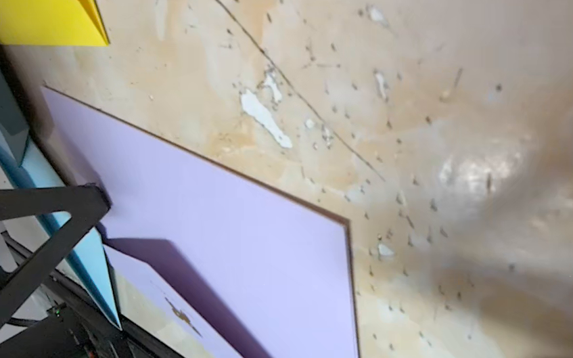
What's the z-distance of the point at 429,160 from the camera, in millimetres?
~90 millimetres
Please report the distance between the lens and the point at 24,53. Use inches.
~11.2 inches
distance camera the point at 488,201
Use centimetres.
~8.2 centimetres
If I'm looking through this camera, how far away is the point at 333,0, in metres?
~0.095 metres
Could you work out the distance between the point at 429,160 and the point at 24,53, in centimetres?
~26.4 centimetres
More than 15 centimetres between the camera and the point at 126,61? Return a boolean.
True
